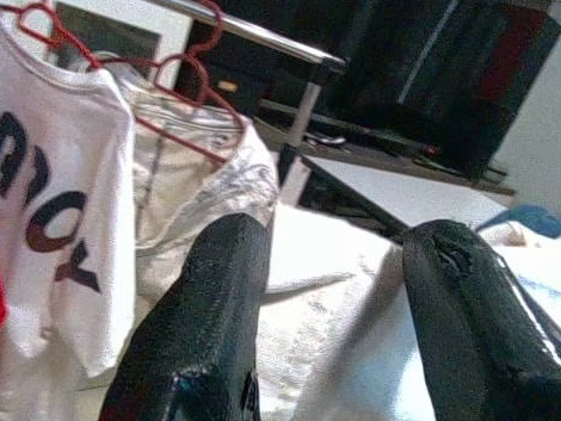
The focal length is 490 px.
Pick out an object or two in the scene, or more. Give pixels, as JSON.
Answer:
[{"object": "red hanger", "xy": [51, 14]}]

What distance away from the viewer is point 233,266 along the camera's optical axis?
0.08m

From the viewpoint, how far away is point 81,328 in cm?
53.5

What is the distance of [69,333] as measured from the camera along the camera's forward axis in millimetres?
543

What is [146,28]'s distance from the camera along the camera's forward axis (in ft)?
3.40

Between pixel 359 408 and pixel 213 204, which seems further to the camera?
pixel 213 204

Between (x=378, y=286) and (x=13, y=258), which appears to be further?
(x=13, y=258)

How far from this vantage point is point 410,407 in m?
0.10

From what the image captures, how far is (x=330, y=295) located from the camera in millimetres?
99

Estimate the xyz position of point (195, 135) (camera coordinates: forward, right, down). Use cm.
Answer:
(67.1, -11.7, -10.4)

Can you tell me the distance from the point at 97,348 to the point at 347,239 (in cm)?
49.7

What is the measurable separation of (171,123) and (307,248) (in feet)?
1.98

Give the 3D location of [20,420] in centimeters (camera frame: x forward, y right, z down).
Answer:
(64.0, -33.7, 27.2)

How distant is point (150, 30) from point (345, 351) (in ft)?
3.52

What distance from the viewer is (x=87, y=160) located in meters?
0.52

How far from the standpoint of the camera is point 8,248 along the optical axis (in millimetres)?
572

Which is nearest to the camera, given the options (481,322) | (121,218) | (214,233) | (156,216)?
(481,322)

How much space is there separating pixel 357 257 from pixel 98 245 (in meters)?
0.46
